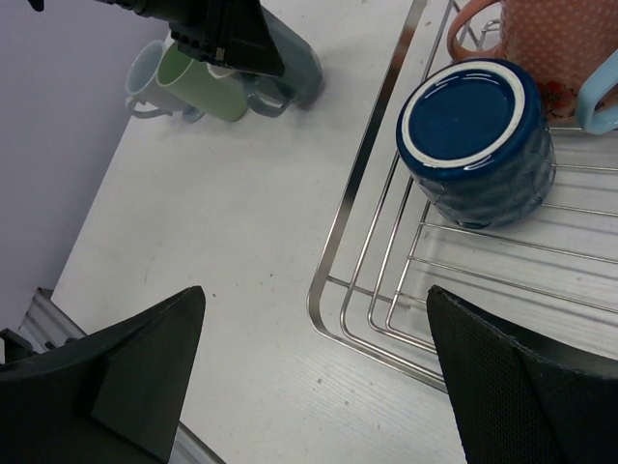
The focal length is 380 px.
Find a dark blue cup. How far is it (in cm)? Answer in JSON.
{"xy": [475, 145], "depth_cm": 21.0}
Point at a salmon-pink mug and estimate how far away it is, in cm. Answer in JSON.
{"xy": [558, 39], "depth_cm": 21.0}
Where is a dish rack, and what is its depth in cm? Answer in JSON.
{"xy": [544, 273], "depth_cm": 27.0}
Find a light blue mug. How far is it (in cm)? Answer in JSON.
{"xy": [602, 121], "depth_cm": 22.9}
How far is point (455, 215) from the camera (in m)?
0.267
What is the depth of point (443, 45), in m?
0.377
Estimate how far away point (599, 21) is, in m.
0.199
